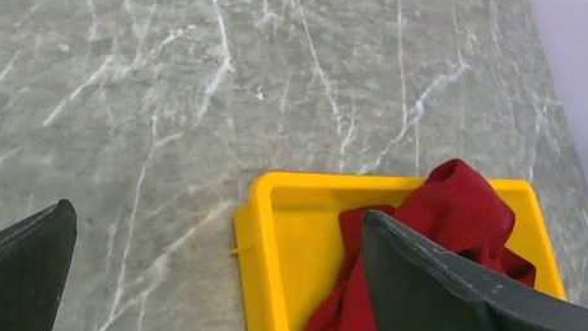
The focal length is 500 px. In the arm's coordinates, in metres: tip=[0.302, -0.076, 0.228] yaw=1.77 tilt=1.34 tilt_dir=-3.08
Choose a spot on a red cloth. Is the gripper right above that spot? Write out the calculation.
Red cloth: at (457, 210)
Where the gripper would land: (55, 301)
Gap right in the picture ≈ 0.310 m
Gap up in the picture ≈ 0.095 m
Picture right, in the arm's axes = (cos(yaw), sin(yaw)) = (cos(1.77), sin(1.77)) = (-0.198, 0.980)
Picture up, in the arm's axes = (-sin(yaw), cos(yaw)) = (-0.980, -0.198)
Move = gap right × picture right + gap up × picture up = 0.310 × (-0.198, 0.980) + 0.095 × (-0.980, -0.198) = (-0.154, 0.285) m
Goal = tip + move = (0.302, -0.076) + (-0.154, 0.285) = (0.148, 0.209) m
Length of the move = √((-0.154)² + 0.285²) = 0.324 m
Lined up (within 0.02 m)? 0.324 ≥ 0.02, so no
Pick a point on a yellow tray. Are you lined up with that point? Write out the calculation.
Yellow tray: at (287, 229)
Where the gripper would land: (55, 301)
Gap right in the picture ≈ 0.183 m
Gap up in the picture ≈ 0.075 m
Picture right, in the arm's axes = (cos(yaw), sin(yaw)) = (cos(1.77), sin(1.77)) = (-0.198, 0.980)
Picture up, in the arm's axes = (-sin(yaw), cos(yaw)) = (-0.980, -0.198)
Move = gap right × picture right + gap up × picture up = 0.183 × (-0.198, 0.980) + 0.075 × (-0.980, -0.198) = (-0.110, 0.164) m
Goal = tip + move = (0.302, -0.076) + (-0.110, 0.164) = (0.192, 0.088) m
Length of the move = √((-0.110)² + 0.164²) = 0.197 m
Lined up (within 0.02 m)? 0.197 ≥ 0.02, so no
